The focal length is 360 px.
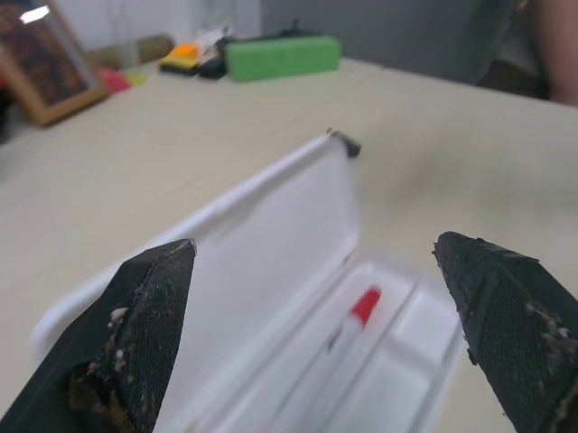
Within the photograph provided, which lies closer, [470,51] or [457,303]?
[457,303]

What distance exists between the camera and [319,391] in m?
0.196

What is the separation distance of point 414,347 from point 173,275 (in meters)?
0.181

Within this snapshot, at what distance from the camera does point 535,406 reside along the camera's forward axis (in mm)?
64

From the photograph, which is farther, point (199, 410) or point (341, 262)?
point (341, 262)

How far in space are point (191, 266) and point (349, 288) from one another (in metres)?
0.169

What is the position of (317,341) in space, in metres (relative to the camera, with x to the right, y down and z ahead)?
(0.017, 0.076, 0.218)

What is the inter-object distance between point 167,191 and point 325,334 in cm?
21.1

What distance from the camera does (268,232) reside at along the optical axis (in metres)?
0.197

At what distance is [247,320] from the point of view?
19.7 centimetres

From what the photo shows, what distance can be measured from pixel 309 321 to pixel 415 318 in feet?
0.232

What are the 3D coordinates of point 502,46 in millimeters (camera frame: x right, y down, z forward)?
(511, -413, 839)

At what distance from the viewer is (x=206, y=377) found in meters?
0.182

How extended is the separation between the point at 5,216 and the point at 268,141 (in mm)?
270

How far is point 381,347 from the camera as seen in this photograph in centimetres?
21.7

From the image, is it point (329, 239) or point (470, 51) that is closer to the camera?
point (329, 239)

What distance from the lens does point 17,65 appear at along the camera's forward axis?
421mm

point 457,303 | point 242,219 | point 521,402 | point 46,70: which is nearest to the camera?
point 521,402

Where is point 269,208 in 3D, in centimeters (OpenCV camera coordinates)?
(-1.0, -0.5, 19.4)

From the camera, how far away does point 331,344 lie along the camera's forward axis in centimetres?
21.8

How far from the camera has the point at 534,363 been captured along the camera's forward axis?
0.064 metres

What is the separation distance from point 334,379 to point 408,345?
53mm

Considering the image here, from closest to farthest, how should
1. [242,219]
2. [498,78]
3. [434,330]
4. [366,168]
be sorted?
1. [242,219]
2. [434,330]
3. [366,168]
4. [498,78]
